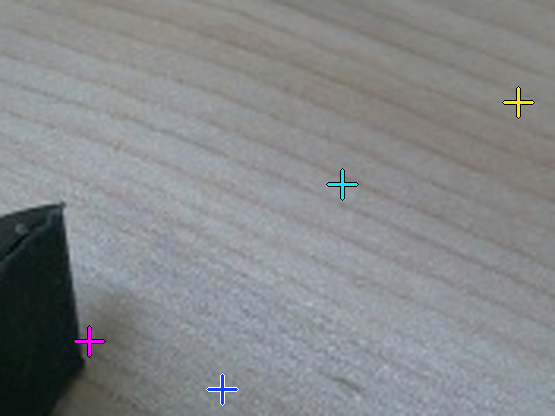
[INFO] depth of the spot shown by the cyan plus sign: 0.135 metres.
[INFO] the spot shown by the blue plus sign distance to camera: 0.121 metres.
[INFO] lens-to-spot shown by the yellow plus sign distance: 0.139 metres.
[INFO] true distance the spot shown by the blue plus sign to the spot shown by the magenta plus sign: 0.024 metres.
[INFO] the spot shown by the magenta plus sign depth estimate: 0.122 metres.
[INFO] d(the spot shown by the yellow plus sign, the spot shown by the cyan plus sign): 0.042 metres.
